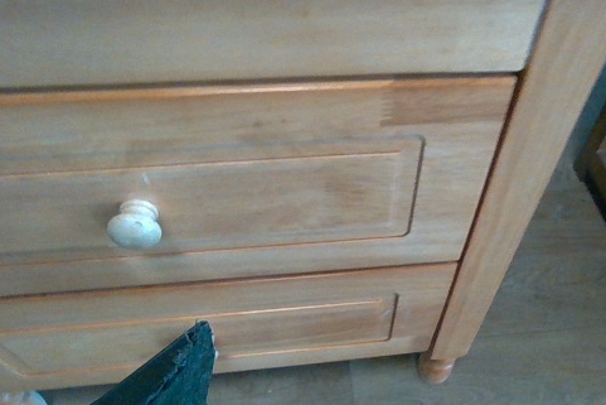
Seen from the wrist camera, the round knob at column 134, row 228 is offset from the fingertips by 12.3cm to the left.
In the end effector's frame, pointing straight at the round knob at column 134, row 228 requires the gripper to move down.
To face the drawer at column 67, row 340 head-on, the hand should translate 22.4cm to the left and 18.1cm down.
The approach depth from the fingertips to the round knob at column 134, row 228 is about 13.5cm.
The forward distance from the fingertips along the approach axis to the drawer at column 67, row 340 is 19.0cm.
